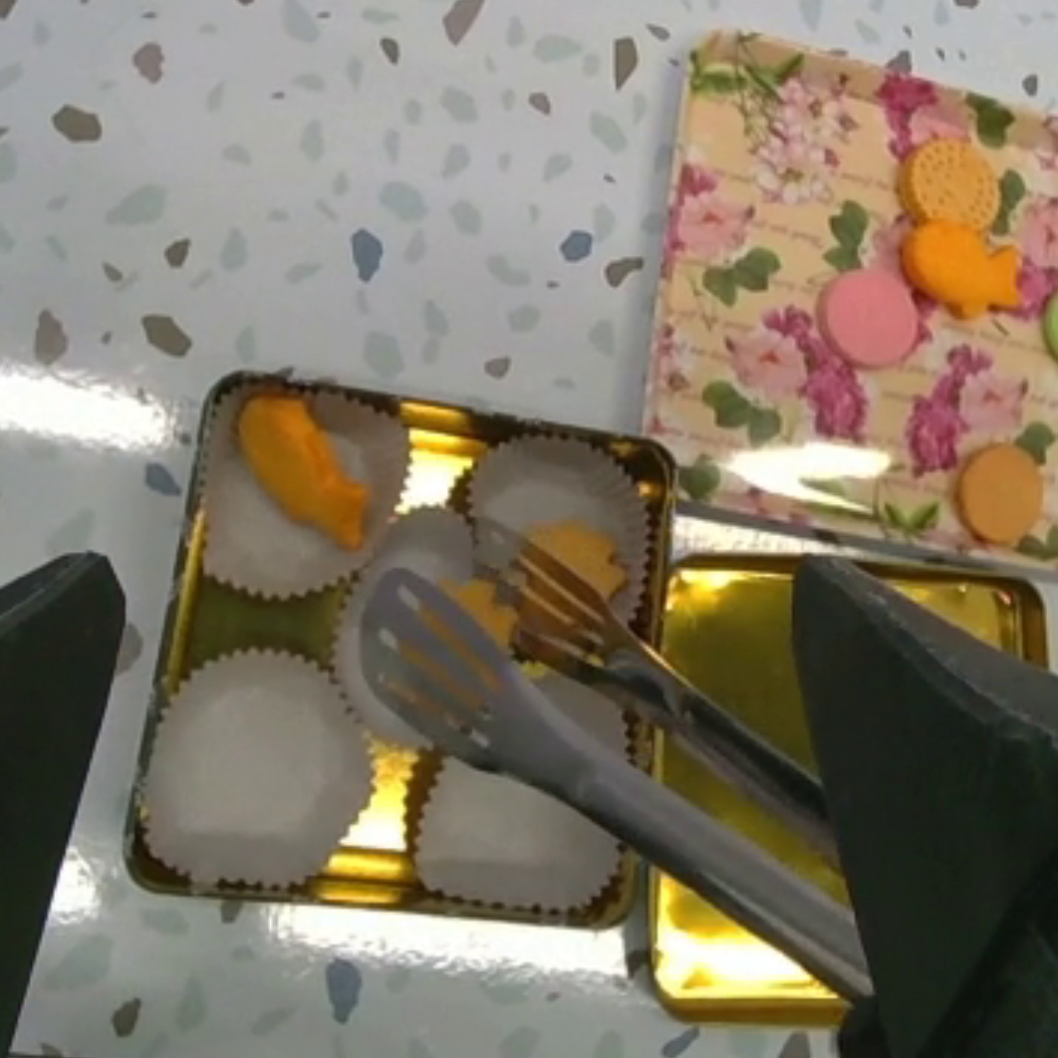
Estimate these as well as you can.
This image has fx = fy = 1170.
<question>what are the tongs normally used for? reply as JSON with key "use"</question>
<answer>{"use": "gripping and serving food"}</answer>
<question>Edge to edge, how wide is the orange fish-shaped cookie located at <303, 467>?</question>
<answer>Around 3.1 centimetres</answer>
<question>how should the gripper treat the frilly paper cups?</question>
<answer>gently, they crush easily</answer>
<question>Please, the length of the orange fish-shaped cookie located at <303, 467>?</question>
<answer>Around 6.6 centimetres</answer>
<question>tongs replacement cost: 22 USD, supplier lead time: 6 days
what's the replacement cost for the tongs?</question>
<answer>Replacing the tongs costs 22 USD.</answer>
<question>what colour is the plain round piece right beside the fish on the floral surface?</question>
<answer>pink</answer>
